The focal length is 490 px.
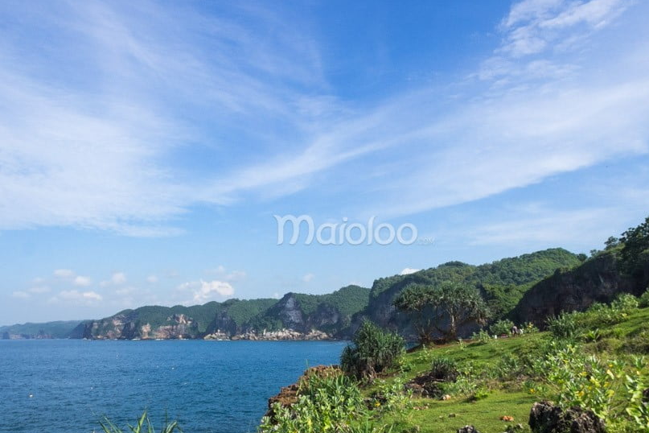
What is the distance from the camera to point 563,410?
9265 mm

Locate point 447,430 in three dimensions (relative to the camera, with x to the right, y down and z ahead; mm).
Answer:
(3565, 6205, 13652)

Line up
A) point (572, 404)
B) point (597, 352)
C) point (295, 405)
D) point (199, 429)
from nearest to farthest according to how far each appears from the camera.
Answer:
point (572, 404), point (295, 405), point (597, 352), point (199, 429)

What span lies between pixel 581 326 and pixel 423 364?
11.4 meters

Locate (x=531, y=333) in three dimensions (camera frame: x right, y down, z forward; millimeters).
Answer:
(18120, 10313, 41216)

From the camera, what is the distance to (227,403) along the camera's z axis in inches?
1669

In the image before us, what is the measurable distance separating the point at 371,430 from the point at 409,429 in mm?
5667

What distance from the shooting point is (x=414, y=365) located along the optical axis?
35664 mm

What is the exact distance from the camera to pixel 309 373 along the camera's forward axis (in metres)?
28.8

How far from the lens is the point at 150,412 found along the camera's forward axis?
38148mm

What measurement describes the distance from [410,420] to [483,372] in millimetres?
9738

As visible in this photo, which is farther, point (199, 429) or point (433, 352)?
point (433, 352)

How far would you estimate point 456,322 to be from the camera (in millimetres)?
61349

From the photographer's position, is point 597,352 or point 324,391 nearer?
point 324,391

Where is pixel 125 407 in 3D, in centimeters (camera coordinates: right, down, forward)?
(-1714, 1664, 4279)

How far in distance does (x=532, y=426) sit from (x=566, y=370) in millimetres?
2745

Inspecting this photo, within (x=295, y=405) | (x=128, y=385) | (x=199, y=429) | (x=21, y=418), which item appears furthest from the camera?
(x=128, y=385)

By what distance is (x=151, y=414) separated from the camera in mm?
37159

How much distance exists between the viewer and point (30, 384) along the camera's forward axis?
62.5 m

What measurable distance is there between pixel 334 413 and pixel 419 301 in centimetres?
4871

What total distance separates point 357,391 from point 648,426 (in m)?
11.2

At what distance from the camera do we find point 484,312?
2557 inches

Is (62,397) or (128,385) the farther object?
(128,385)
